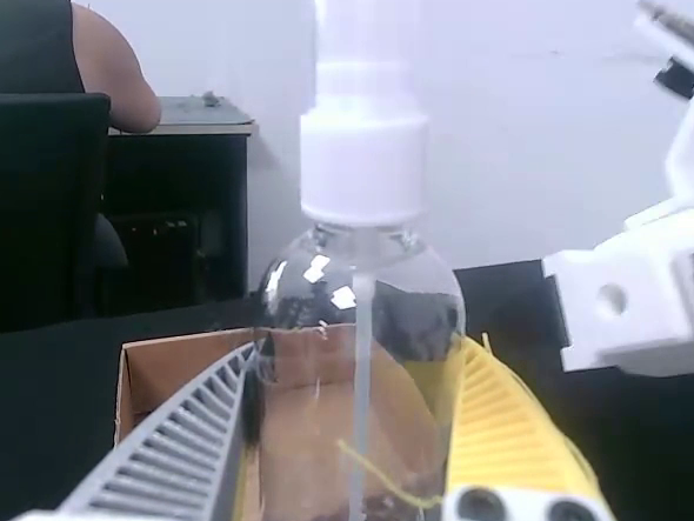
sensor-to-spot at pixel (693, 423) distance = 38.2 centimetres.
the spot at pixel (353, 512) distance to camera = 9.8 centimetres.
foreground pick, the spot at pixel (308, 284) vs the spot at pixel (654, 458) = The spot at pixel (308, 284).
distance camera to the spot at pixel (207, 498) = 8.0 centimetres.
